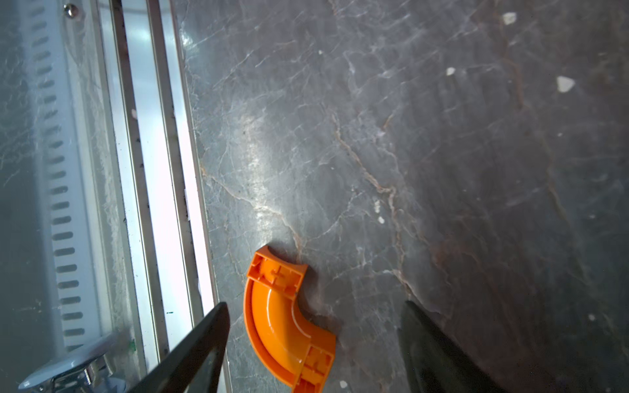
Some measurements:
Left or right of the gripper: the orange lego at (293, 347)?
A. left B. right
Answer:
A
